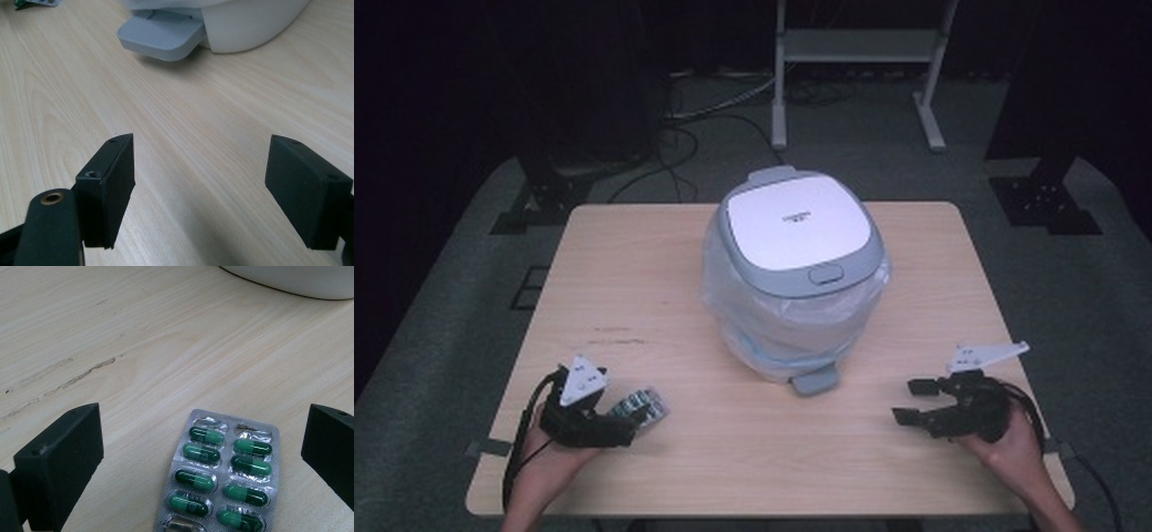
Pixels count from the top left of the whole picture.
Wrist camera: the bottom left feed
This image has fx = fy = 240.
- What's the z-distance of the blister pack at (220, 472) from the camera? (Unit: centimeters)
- About 13.4 cm.
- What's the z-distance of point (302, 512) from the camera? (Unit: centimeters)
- About 12.7 cm.
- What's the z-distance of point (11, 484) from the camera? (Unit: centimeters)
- About 6.2 cm.
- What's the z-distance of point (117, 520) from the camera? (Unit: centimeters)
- About 13.4 cm.
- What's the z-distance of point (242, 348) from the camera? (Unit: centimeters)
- About 19.5 cm.
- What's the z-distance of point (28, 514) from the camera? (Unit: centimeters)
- About 6.5 cm.
